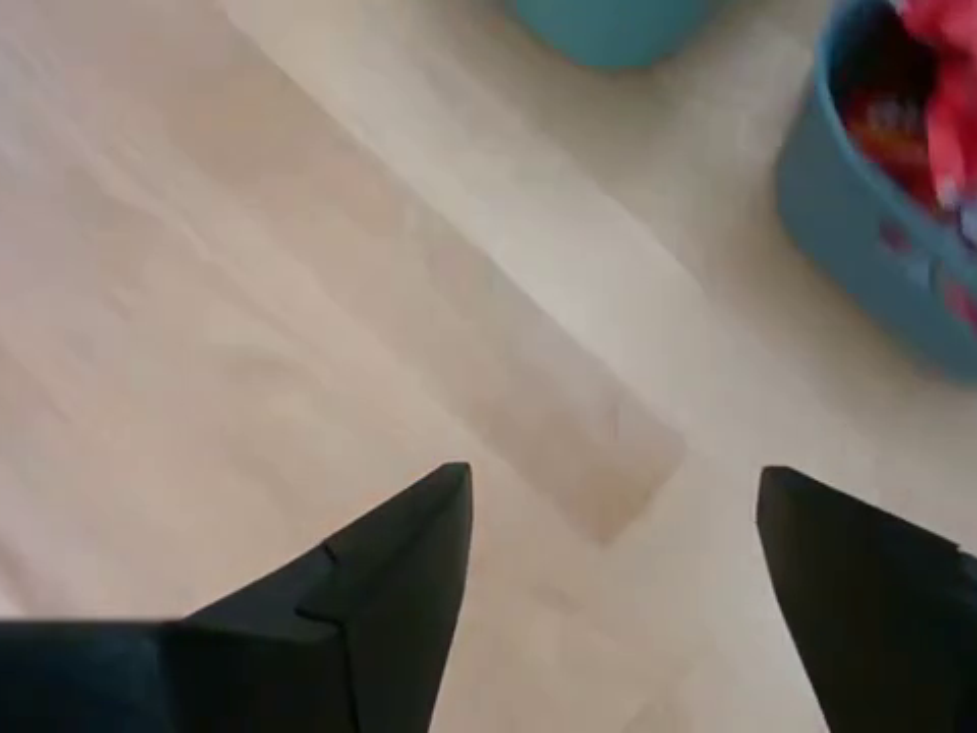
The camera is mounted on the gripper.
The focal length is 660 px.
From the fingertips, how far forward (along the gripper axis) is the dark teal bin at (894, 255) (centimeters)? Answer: 8.6 cm.
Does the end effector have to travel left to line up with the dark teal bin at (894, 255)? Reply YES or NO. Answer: NO
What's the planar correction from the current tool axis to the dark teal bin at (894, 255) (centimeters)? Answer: Right by 8.3 cm, then up by 2.2 cm.
